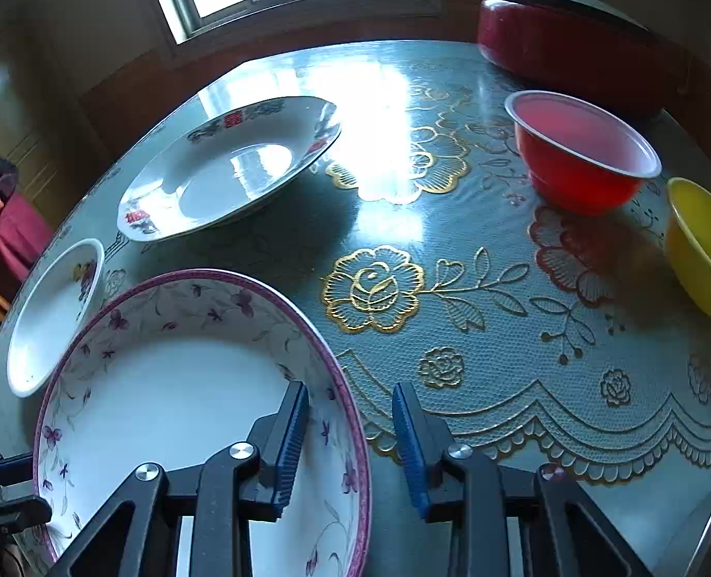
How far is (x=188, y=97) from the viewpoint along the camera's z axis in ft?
4.520

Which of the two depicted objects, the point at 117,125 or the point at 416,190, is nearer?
the point at 416,190

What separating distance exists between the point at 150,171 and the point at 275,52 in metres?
1.325

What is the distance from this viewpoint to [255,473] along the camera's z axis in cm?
6.9

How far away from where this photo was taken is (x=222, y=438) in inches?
4.83

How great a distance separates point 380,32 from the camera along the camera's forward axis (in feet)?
3.194

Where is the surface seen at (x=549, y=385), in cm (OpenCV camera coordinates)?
(9.0, 4.3, 12.2)

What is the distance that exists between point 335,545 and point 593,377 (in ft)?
0.445

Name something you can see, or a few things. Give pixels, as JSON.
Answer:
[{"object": "close-set white bowl", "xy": [52, 317]}]

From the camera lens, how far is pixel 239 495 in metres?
0.060

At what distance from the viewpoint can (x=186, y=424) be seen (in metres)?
0.129

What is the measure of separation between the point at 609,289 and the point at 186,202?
0.316 meters

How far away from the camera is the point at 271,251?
0.198 metres

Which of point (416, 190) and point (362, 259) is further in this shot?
point (416, 190)

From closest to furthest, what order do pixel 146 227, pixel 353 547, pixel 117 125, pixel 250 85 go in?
pixel 353 547 → pixel 146 227 → pixel 250 85 → pixel 117 125

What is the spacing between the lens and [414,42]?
0.522 m

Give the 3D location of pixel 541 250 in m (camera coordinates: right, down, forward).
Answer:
(0.110, -0.024, 0.166)

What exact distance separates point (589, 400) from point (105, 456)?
257 mm
